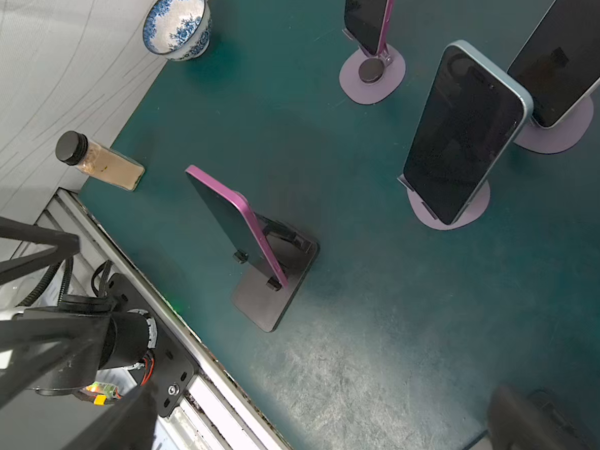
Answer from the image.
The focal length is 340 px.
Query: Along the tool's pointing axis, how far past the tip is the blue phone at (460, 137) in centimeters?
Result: Approx. 19.4 centimetres
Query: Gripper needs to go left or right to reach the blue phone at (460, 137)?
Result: Right
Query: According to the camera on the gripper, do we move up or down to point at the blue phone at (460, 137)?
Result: Up
